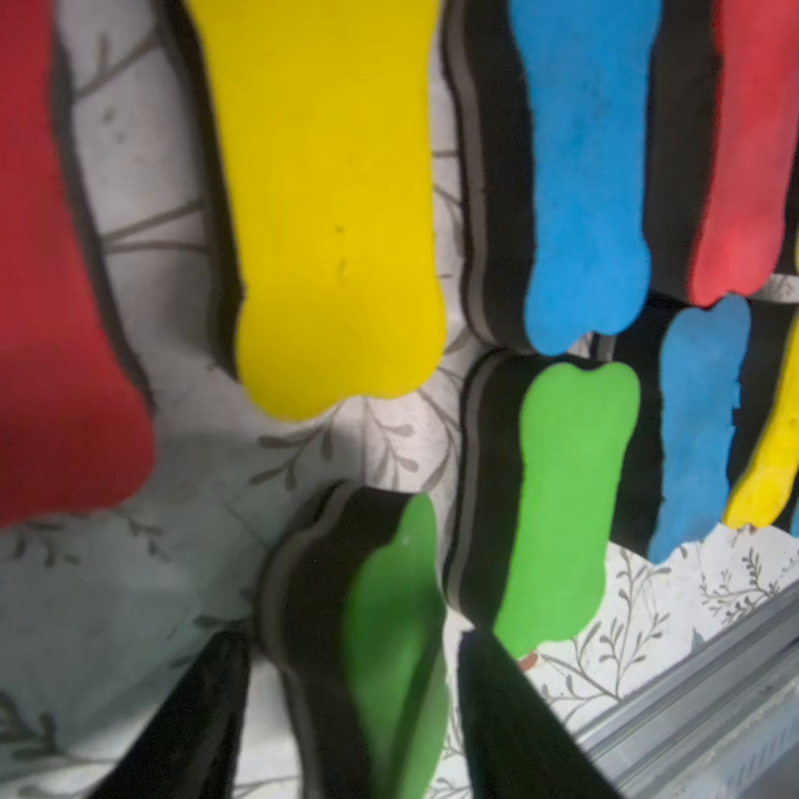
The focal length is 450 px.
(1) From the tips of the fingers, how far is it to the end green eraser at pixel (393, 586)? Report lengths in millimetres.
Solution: 23 mm
